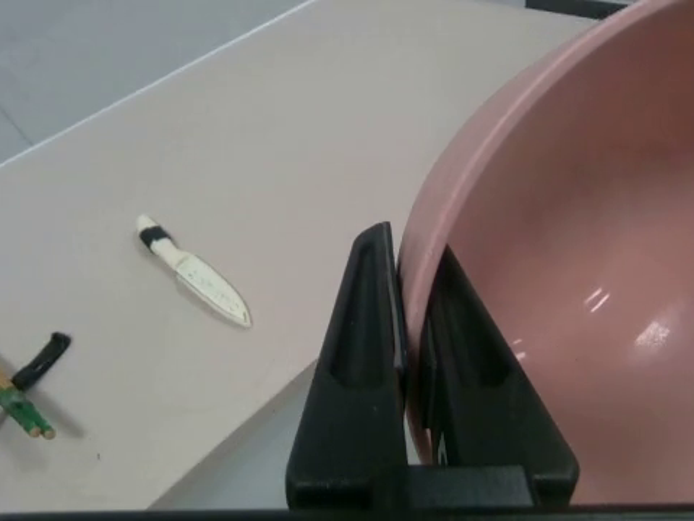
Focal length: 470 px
| farther of the spot at pixel (x=524, y=233) and the spot at pixel (x=645, y=87) | the spot at pixel (x=524, y=233) |
| farther one between the spot at pixel (x=60, y=38) and the spot at pixel (x=308, y=462) | the spot at pixel (x=60, y=38) |
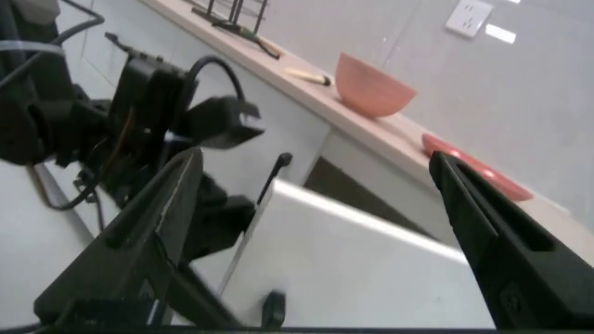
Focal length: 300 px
| farther of the spot at pixel (x=252, y=73) and the spot at pixel (x=413, y=47) | the spot at pixel (x=413, y=47) |
| farther one between the spot at pixel (x=451, y=71) and the spot at pixel (x=312, y=131) | the spot at pixel (x=451, y=71) |
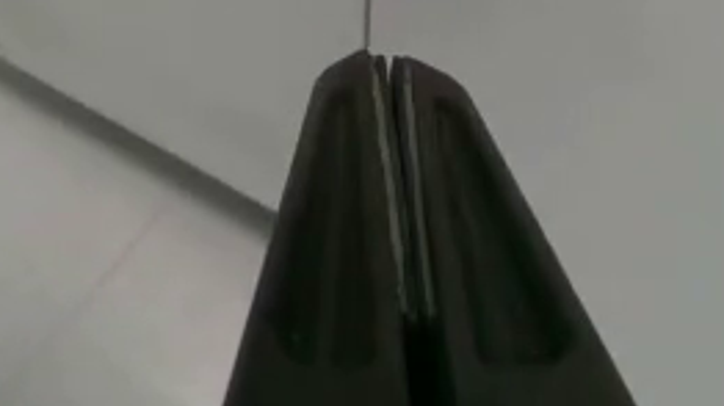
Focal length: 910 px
| farther of the spot at pixel (x=194, y=352) and the spot at pixel (x=219, y=131) | the spot at pixel (x=194, y=352) |
| farther one between the spot at pixel (x=634, y=291) and the spot at pixel (x=6, y=321) | the spot at pixel (x=6, y=321) |
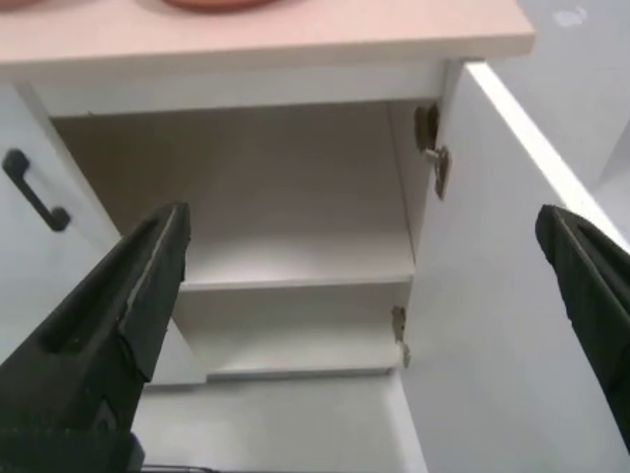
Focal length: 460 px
| farther of the spot at pixel (x=60, y=159) and the spot at pixel (x=172, y=142) | the spot at pixel (x=172, y=142) |
| farther one between the spot at pixel (x=479, y=64) and the spot at pixel (x=264, y=170) | the spot at pixel (x=264, y=170) |
